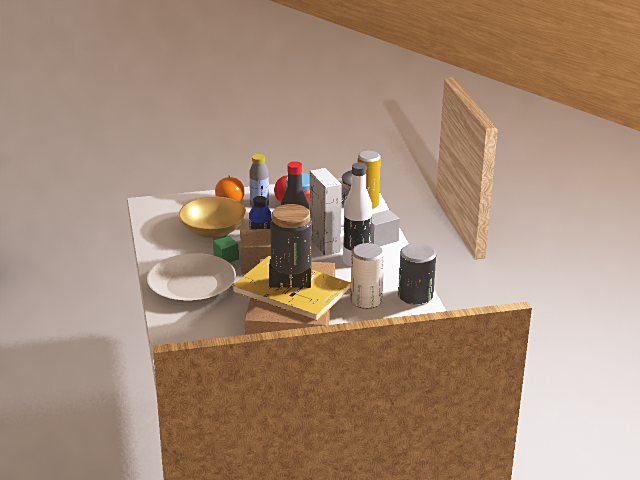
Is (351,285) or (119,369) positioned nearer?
(351,285)

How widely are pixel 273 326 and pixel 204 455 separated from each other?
378 millimetres

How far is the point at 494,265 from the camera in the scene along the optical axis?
157.18 inches

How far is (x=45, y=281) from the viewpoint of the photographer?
3.880 meters

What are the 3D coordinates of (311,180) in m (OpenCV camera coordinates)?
(-0.019, -0.130, 2.514)

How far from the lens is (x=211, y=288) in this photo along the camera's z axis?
7.901 feet

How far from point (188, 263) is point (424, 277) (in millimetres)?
518

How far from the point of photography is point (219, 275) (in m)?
2.445

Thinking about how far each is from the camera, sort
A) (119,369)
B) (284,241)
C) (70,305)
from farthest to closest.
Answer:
(70,305) → (119,369) → (284,241)

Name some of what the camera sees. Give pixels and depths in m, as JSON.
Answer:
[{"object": "block", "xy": [384, 228], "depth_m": 2.552}]

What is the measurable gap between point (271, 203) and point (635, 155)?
8.127 ft

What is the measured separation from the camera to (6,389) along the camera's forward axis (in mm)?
3370

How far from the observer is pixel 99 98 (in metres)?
5.218

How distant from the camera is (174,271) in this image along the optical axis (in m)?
2.458

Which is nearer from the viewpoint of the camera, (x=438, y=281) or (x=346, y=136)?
(x=438, y=281)

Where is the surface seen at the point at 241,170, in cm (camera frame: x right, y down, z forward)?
(-31.5, -27.9, 460.6)

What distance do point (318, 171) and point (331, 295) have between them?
353mm

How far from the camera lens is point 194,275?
245.2 centimetres
